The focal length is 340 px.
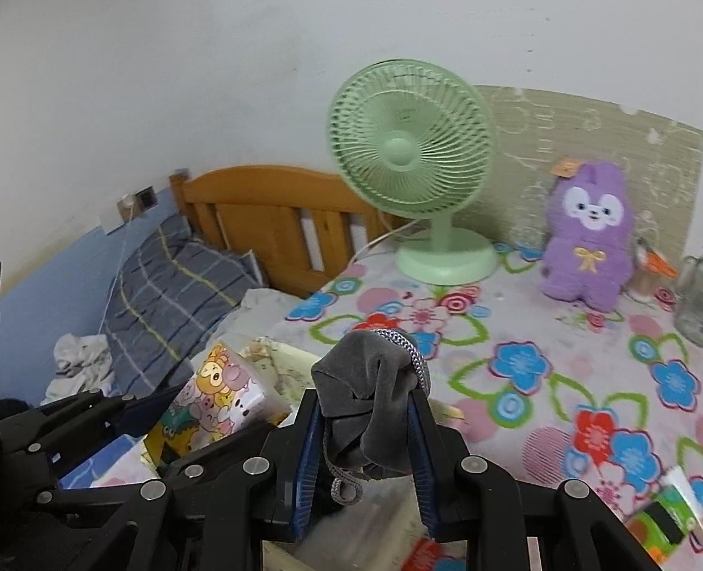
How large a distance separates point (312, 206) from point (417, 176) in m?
0.456

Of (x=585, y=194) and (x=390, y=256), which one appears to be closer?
(x=585, y=194)

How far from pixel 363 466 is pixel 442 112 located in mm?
353

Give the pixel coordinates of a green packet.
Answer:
[666, 517]

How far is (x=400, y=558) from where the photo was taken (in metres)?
0.161

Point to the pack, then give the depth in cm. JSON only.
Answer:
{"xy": [216, 395], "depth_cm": 14.1}

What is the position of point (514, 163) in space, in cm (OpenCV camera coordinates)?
(27.2, -21.3, 50.8)

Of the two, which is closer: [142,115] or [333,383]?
[333,383]

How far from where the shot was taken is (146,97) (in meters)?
1.063

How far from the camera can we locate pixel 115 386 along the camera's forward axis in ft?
2.764

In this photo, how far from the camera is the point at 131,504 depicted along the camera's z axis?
2.19 inches

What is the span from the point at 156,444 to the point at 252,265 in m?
0.931

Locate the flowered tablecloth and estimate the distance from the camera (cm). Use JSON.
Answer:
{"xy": [561, 367], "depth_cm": 33.2}

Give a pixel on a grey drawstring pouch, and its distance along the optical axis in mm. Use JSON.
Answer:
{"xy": [366, 395], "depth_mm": 106}

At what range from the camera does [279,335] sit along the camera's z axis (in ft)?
1.517

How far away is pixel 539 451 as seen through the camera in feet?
0.832

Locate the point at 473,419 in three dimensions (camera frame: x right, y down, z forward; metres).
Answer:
(0.120, 0.130, 0.304)

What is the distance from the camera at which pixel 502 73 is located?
0.435 meters

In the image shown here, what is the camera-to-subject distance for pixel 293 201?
2.748 ft

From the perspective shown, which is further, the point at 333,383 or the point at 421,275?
the point at 421,275

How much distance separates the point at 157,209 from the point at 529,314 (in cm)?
131.6
